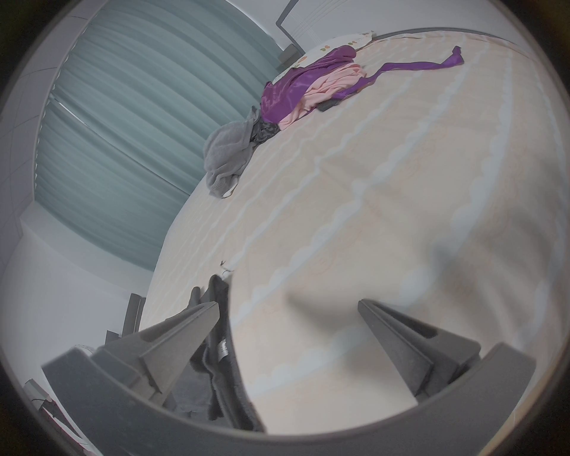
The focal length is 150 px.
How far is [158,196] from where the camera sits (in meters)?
1.390

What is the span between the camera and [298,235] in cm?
14.9

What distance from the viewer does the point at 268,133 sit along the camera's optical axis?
14.87 inches

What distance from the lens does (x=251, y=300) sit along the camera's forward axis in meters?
0.149

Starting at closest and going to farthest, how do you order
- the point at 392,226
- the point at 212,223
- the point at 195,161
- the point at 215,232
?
the point at 392,226 < the point at 215,232 < the point at 212,223 < the point at 195,161

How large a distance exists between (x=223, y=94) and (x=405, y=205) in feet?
5.307

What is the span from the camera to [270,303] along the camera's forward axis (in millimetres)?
133

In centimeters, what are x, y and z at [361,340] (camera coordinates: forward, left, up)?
(7.3, -4.6, -6.7)

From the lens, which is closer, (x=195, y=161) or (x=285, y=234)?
(x=285, y=234)

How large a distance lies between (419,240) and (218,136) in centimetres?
48.2

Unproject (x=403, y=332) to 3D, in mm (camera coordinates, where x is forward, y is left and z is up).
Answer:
(48, -52, -45)

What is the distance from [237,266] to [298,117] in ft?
1.154

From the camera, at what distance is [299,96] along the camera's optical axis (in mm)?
273

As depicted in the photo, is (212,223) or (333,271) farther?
(212,223)

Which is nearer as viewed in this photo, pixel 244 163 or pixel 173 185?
pixel 244 163

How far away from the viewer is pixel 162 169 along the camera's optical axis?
1.250m

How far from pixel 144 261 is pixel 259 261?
2783 millimetres

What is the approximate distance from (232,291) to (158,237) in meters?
2.205

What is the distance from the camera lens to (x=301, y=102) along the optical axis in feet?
0.938

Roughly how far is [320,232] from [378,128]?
0.462 feet

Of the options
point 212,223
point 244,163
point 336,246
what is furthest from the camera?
point 244,163

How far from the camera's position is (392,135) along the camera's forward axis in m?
0.123

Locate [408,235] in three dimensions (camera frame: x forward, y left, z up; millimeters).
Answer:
(83, -80, -5)
